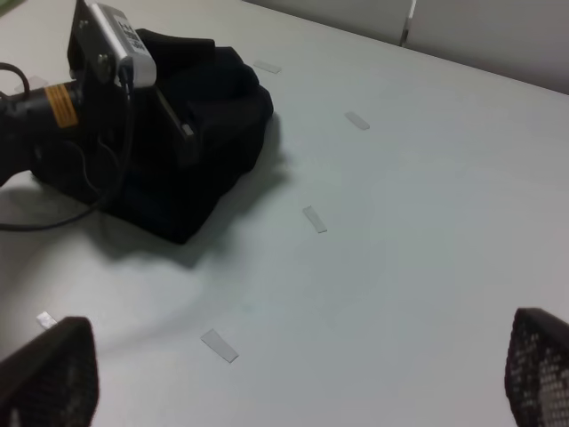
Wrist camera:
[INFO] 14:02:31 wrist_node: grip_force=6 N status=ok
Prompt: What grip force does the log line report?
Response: The log line reports a grip force of 6 N.

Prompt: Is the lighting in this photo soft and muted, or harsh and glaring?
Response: Soft and muted

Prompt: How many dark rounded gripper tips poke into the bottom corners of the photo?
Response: There are two.

Prompt: Calculate the distance from the shirt at 223,107 to the spot at pixel 375,304.
Response: That's roughly 7.7 inches.

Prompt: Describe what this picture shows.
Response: A pale surface dotted with small rectangular pieces, with a dark bundle and a black mechanical device with a cable at the upper left, and dark rounded shapes in the bottom corners.

